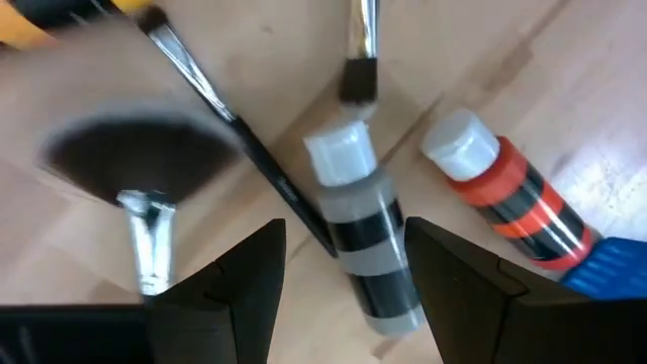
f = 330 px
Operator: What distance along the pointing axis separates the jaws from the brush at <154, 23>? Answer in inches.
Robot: 1.6 inches along the approach axis.
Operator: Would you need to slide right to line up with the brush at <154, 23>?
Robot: No.
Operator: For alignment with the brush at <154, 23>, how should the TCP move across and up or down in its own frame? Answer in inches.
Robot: It's 2.9 inches left and 2.6 inches up.
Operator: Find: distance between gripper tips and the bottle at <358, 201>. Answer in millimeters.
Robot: The bottle at <358, 201> is 23 millimeters away.
